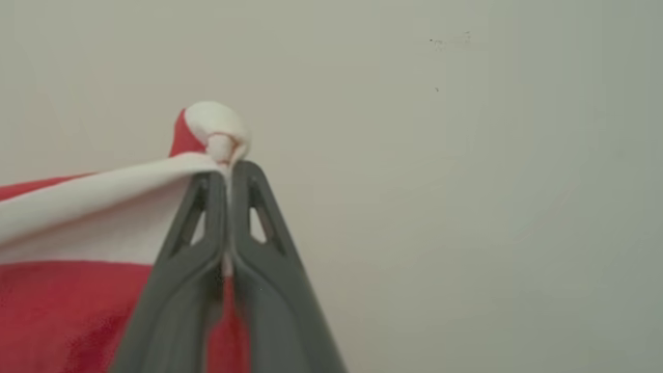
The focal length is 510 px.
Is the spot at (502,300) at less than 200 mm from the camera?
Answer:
nope
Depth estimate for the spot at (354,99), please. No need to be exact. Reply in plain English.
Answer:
Measured from the camera, the spot at (354,99) is 317 mm away.
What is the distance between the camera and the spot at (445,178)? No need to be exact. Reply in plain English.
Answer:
From the look of it, the spot at (445,178) is 320 mm from the camera.
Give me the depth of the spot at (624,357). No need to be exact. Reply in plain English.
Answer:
Measured from the camera, the spot at (624,357) is 326 mm away.
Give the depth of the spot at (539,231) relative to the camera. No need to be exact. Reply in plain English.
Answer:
The image puts the spot at (539,231) at a depth of 322 mm.
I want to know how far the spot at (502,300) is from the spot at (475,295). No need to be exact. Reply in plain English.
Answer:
The real-world distance between the spot at (502,300) and the spot at (475,295) is approximately 16 mm.
